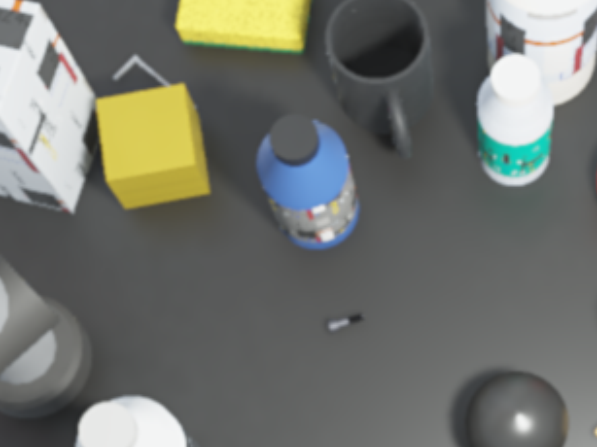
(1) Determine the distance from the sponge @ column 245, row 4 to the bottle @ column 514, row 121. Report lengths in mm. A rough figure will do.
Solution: 236mm.
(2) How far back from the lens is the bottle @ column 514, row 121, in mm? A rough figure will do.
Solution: 1023mm.
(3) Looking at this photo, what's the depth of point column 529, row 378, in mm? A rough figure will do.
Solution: 1023mm.
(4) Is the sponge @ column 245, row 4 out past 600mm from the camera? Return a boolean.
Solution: True
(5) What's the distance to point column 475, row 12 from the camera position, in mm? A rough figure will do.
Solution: 1165mm.
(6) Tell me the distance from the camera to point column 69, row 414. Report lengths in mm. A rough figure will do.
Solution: 1107mm.
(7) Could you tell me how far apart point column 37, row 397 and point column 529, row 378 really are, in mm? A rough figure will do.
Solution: 316mm.
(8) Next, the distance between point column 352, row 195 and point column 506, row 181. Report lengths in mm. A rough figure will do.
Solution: 112mm.
